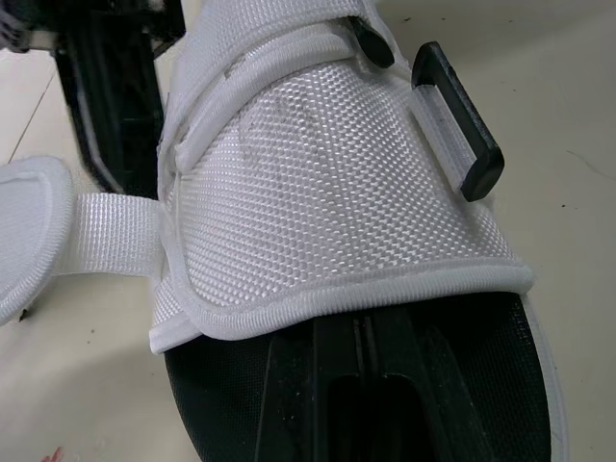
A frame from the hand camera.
Camera-to-point at x=210, y=220 range? Answer in a sentence.

The point at x=210, y=220 appears at a camera distance of 8.0 cm.

Tell me the distance from the viewpoint to the point at x=306, y=220. Answer in a sentence.

The estimated depth of the point at x=306, y=220 from the camera is 6.9 cm.

Camera distance of the point at x=297, y=291? Answer in a sentence.

Measured from the camera, the point at x=297, y=291 is 6.9 cm away.

The point at x=446, y=366 is how far from the camera? Answer in a sentence.

Looking through the camera, the point at x=446, y=366 is about 6.4 cm away.

